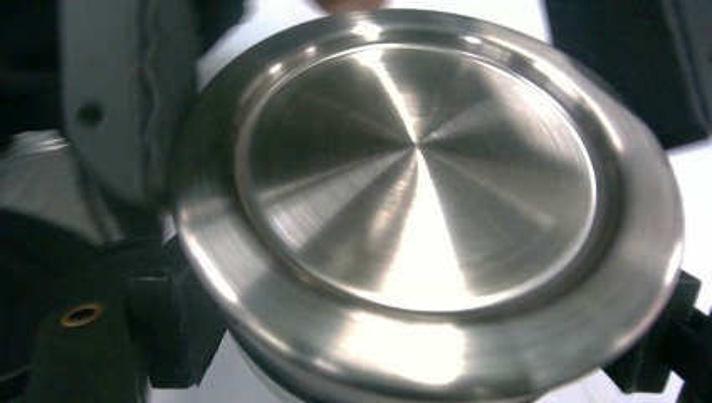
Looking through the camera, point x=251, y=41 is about 13.3in away.
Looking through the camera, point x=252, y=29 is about 13.8in away.
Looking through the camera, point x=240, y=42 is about 13.3in away.
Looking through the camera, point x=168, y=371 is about 3.0in away.
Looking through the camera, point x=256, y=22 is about 14.0in away.
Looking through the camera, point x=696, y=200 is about 9.3in away.
